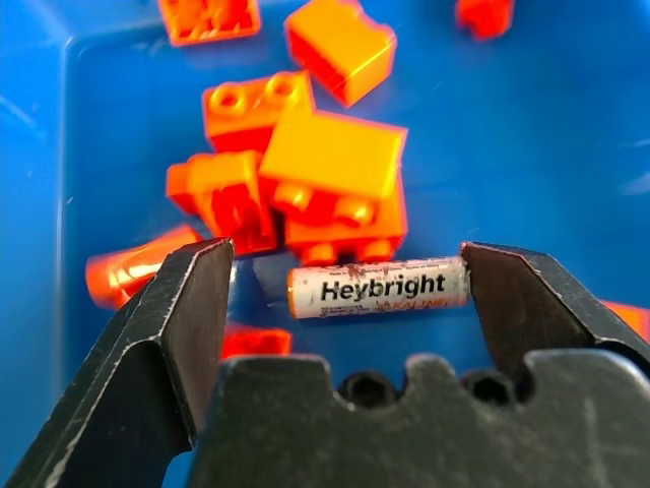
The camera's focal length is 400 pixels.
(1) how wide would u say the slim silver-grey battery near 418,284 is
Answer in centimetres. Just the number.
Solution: 1.2
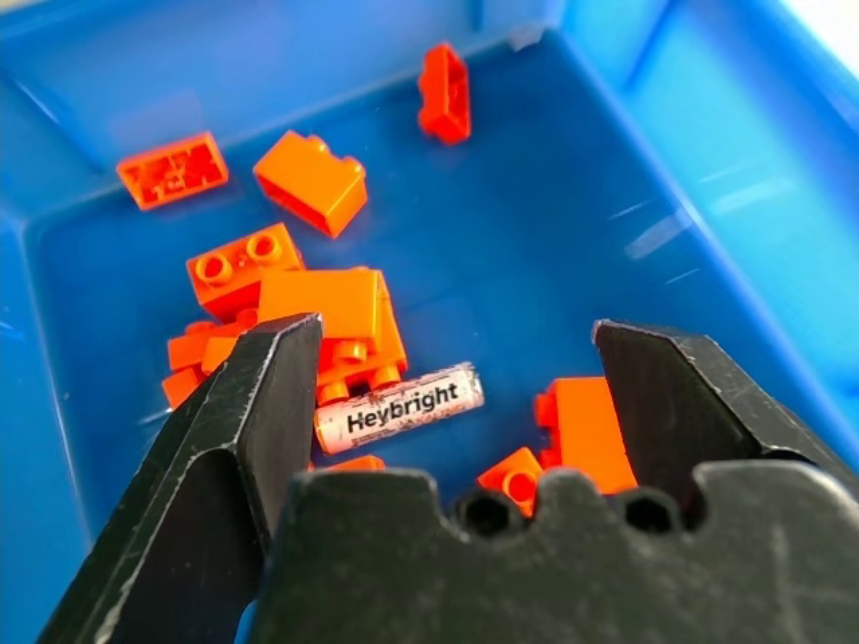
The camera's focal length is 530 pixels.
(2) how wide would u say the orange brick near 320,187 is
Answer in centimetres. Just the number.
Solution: 2.2
